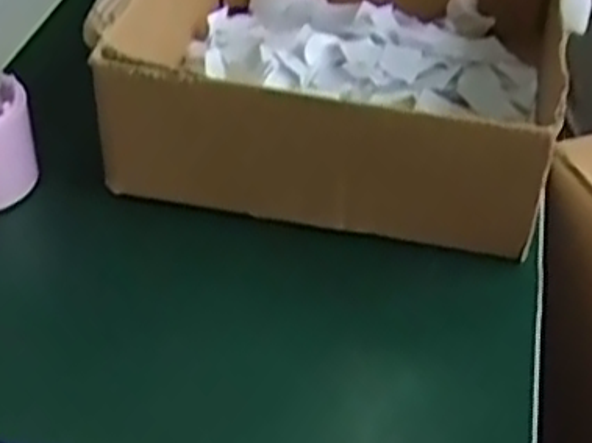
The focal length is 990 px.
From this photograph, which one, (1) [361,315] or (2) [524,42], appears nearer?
(1) [361,315]

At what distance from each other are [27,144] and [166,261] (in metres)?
0.084

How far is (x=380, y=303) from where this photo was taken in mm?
429

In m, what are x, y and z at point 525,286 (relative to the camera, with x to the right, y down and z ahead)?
(0.098, 0.028, 0.421)

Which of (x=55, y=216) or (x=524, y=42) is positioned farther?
(x=524, y=42)

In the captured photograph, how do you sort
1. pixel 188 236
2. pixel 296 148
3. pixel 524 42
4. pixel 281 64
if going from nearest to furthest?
pixel 296 148
pixel 188 236
pixel 281 64
pixel 524 42

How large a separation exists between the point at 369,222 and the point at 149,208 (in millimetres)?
104

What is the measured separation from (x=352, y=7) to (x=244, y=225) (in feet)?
0.545

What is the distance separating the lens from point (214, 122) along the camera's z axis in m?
0.417

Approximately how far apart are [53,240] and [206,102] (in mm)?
109

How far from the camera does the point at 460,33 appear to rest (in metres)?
0.553

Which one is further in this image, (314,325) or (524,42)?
(524,42)

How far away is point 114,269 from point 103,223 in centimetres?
2.2

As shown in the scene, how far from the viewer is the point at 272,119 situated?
1.328 feet

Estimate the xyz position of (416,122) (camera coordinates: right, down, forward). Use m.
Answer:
(0.047, -0.038, 0.382)

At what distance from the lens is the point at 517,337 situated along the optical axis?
1.327 ft

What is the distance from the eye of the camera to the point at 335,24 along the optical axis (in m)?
0.541

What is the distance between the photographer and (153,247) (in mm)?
459

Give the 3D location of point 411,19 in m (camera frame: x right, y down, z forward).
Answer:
(0.065, -0.113, 0.552)

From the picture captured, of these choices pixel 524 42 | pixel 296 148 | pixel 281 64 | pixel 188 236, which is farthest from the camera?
pixel 524 42

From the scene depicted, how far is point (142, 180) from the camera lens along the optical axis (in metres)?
0.448

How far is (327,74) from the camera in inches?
19.55

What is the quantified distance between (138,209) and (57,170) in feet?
0.149
